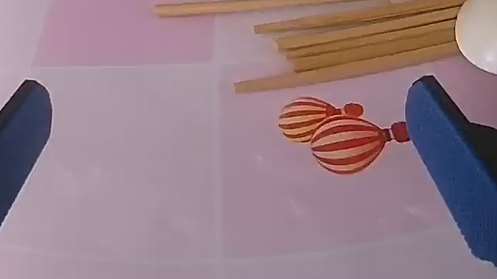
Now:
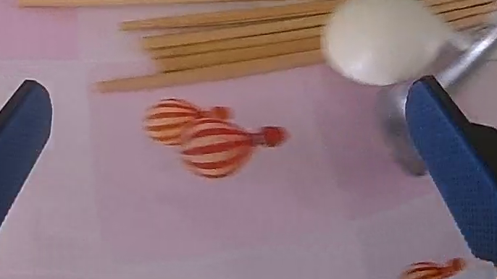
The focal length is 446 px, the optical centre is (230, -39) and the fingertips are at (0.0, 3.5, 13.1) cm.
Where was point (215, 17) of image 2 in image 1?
[348, 16]
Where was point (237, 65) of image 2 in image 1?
[372, 61]
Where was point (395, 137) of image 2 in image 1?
out of view
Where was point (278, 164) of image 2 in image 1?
[409, 158]
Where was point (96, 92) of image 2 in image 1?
[233, 92]
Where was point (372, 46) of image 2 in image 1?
out of view
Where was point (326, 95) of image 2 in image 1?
[461, 87]
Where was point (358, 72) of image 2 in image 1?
[491, 63]
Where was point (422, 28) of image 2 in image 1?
out of view
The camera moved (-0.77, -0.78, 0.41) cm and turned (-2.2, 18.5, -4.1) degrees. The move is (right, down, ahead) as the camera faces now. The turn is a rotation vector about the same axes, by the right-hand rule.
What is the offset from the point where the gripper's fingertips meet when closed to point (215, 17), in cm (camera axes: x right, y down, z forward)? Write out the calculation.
In image 1: (348, 16)
Lens distortion: too large to triangulate
Depth: about 22.7 cm
Right of the camera = (x - centre x) * depth / focal length = (215 - 230) * 22.7 / 446 = -0.8 cm
Down from the camera = (y - centre y) * depth / focal length = (17 - (-39)) * 22.7 / 446 = 2.9 cm
Offset = (right, down, depth) - fingertips = (-0.8, 2.9, 22.7) - (0.0, 3.5, 13.1) = (-0.8, -0.6, 9.6) cm
Between the fingers? no
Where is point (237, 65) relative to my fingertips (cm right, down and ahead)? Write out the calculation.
In image 1: (372, 61)
Lens distortion: too large to triangulate
Depth: about 21.6 cm
Right of the camera = (x - centre x) * depth / focal length = (237 - 230) * 21.6 / 446 = 0.3 cm
Down from the camera = (y - centre y) * depth / focal length = (65 - (-39)) * 21.6 / 446 = 5.0 cm
Offset = (right, down, depth) - fingertips = (0.3, 5.0, 21.6) - (0.0, 3.5, 13.1) = (0.3, 1.5, 8.5) cm
Between the fingers? no
